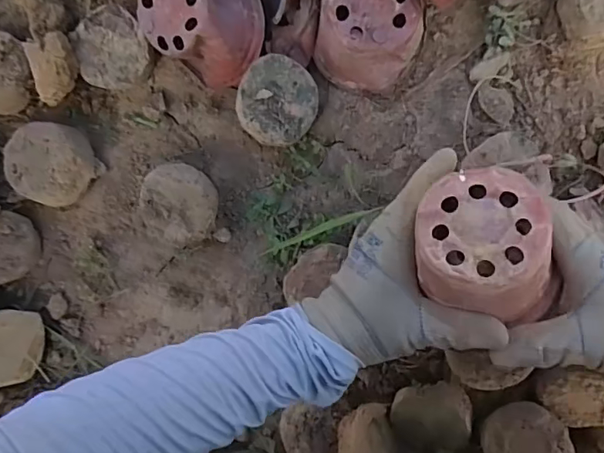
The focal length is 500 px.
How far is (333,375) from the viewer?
0.311 metres

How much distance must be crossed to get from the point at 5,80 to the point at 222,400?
1.201 ft

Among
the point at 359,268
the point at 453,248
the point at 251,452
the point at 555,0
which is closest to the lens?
the point at 453,248

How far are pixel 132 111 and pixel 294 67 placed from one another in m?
0.171

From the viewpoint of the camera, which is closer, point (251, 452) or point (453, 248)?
point (453, 248)

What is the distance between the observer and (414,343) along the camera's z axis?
0.308 metres

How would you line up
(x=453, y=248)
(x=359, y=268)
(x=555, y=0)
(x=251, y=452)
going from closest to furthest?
(x=453, y=248) → (x=359, y=268) → (x=555, y=0) → (x=251, y=452)

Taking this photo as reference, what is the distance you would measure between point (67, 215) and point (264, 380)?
1.040 ft

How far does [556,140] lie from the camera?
439 mm

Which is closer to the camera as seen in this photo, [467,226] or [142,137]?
[467,226]

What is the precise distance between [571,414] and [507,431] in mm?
61

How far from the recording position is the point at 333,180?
471 mm

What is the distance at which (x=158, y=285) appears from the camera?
1.643ft

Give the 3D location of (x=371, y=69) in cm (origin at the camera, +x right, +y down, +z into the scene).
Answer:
(6.1, -13.6, 43.1)

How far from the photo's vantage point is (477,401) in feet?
1.413

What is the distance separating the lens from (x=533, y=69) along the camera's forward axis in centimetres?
44.1

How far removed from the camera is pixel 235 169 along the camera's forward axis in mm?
488

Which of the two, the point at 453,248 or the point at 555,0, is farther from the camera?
the point at 555,0

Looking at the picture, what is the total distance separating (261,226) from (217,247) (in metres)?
0.050

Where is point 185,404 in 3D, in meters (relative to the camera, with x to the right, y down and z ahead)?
(-0.065, 0.099, 0.283)

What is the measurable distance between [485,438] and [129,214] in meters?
0.386

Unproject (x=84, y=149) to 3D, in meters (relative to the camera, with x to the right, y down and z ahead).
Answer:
(-0.200, -0.072, 0.471)

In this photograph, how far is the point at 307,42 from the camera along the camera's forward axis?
453 mm
